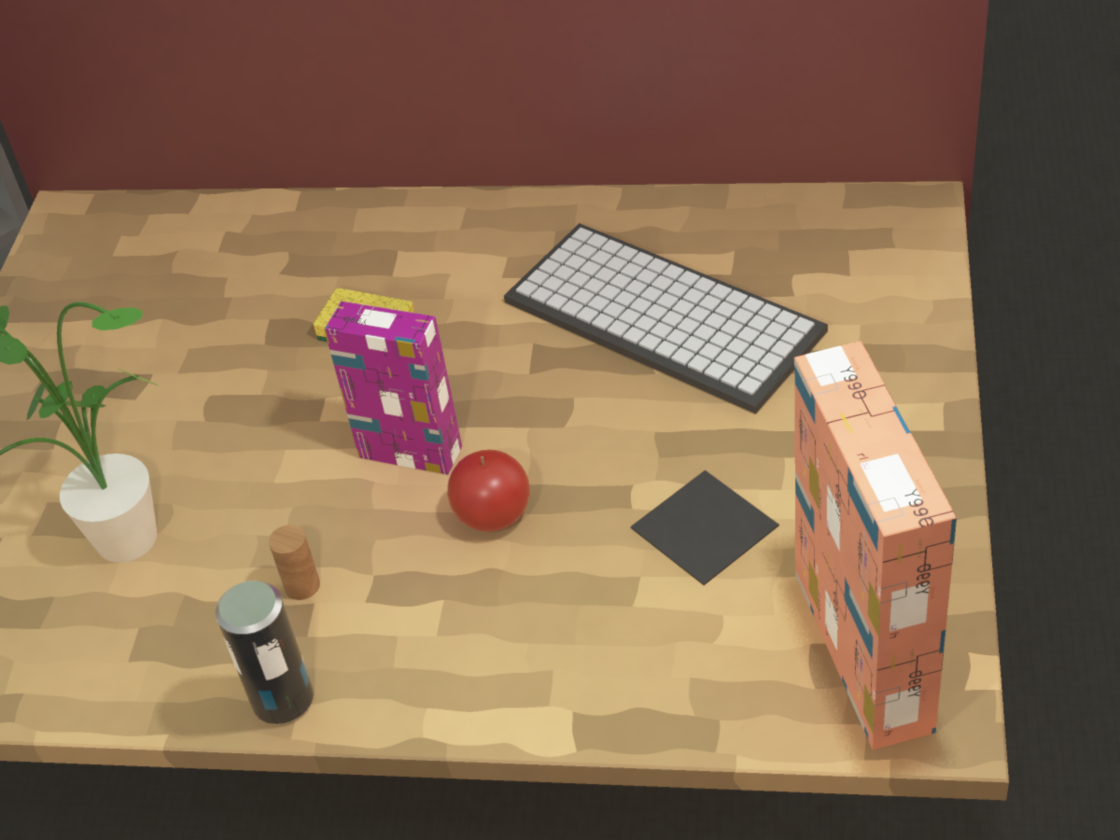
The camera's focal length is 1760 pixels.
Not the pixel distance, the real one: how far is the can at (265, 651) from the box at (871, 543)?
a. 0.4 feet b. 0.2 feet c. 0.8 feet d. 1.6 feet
d.

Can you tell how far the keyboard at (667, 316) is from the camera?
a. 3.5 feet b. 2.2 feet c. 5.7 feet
c.

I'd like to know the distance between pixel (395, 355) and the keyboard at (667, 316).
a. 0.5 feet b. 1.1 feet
b.

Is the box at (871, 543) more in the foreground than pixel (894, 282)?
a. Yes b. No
a.

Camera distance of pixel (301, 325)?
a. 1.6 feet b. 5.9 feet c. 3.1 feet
b.

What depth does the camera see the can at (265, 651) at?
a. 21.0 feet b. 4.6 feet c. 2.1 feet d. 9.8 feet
b.

